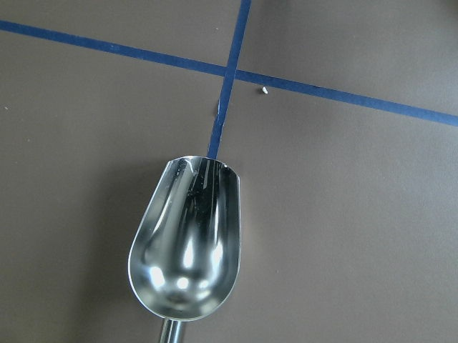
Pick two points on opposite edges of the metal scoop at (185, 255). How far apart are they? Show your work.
True span ≈ 16.0 cm
Edges: (162, 326), (217, 161)
Apparent span = √((217 - 162)² + (326 - 161)²) = 174 px
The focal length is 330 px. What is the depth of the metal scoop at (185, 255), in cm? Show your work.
Depth = focal length × true span / apparent span = 330 × 16.0 / 174 = 30.3 cm
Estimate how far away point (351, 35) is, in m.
0.338
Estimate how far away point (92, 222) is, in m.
0.335
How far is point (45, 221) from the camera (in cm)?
33.5
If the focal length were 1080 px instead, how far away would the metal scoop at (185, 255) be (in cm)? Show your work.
Depth = focal length × true span / apparent span = 1080 × 16.0 / 174 = 99.3 cm
